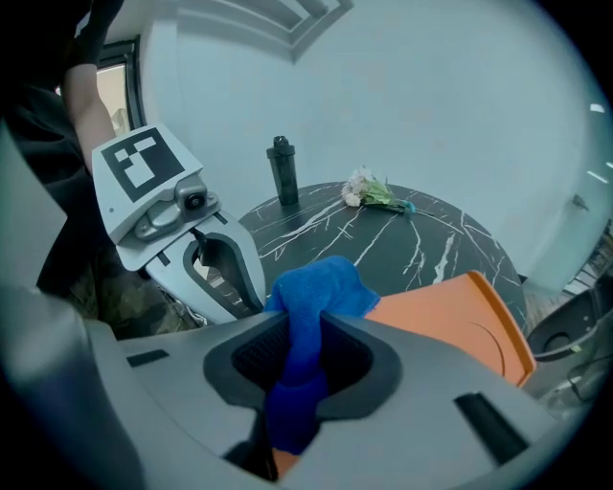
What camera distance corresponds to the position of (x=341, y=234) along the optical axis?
1.059 ft

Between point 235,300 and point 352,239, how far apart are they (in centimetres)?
25.7

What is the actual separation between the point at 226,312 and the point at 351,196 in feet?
1.370

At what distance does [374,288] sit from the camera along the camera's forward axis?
0.677 ft

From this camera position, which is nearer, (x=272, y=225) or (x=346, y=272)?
(x=346, y=272)

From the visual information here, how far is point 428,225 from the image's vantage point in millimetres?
321

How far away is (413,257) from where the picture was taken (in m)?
0.243

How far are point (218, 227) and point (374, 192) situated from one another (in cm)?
40.0

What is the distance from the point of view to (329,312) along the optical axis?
100 mm

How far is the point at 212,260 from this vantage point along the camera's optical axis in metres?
0.167

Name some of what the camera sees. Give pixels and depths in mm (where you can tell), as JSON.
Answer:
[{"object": "orange box", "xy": [450, 316]}, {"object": "blue cloth", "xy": [321, 287], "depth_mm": 107}]

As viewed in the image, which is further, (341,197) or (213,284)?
(341,197)

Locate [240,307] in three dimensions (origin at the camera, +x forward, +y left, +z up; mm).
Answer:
(203, 104, -102)

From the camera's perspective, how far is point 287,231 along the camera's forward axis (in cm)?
35.5

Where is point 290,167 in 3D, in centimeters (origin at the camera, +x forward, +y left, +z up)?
(42.4, 5.2, 23.6)

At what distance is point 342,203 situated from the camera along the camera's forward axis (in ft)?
1.505

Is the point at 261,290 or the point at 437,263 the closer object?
the point at 261,290

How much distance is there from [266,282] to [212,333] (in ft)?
0.587
